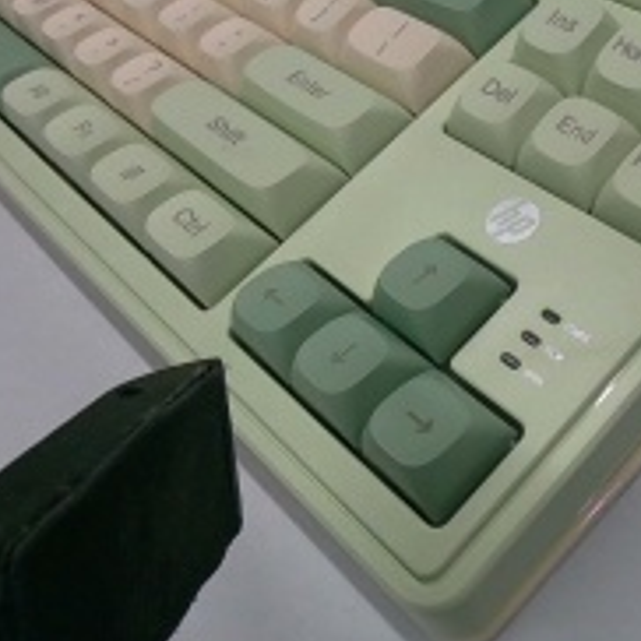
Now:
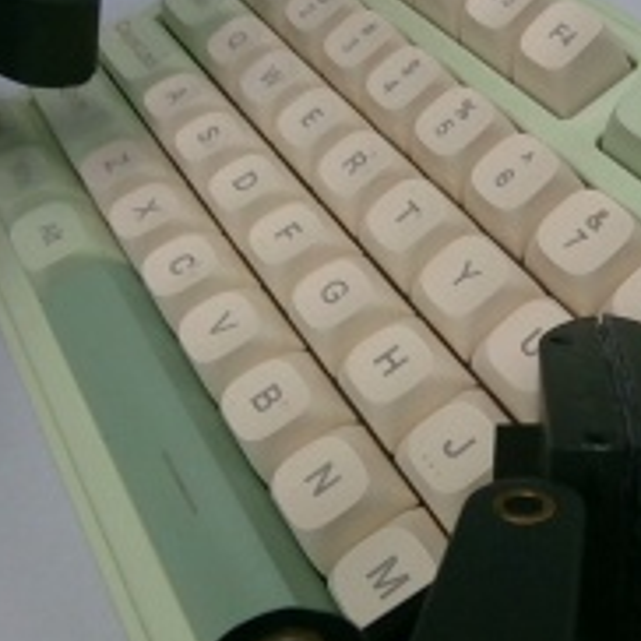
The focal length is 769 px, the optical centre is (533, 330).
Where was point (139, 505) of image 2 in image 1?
out of view
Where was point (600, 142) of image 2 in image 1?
out of view
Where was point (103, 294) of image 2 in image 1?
out of view
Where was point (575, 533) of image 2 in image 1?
on the gripper
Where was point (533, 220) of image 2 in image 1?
out of view
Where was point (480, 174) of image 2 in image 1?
out of view
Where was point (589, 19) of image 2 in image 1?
out of view
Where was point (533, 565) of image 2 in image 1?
on the gripper
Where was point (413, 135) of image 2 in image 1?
out of view
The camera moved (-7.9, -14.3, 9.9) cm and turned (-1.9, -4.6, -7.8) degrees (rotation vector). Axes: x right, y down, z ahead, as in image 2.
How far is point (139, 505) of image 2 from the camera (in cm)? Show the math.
In image 1: out of view, so can't triangulate
Depth ≈ 12.2 cm
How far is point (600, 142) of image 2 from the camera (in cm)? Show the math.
In image 1: out of view, so can't triangulate
Depth ≈ 14.6 cm
